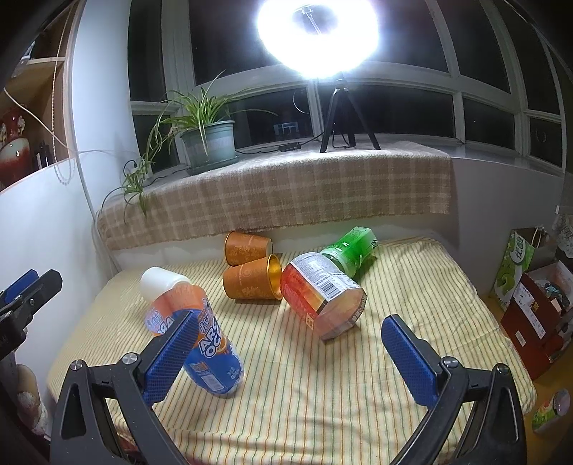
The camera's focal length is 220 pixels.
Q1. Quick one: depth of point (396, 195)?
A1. roughly 405 millimetres

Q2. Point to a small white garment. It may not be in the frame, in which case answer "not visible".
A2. not visible

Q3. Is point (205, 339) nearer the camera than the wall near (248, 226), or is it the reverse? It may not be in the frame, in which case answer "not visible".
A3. point (205, 339)

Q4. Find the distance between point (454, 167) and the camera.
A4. roughly 358 millimetres

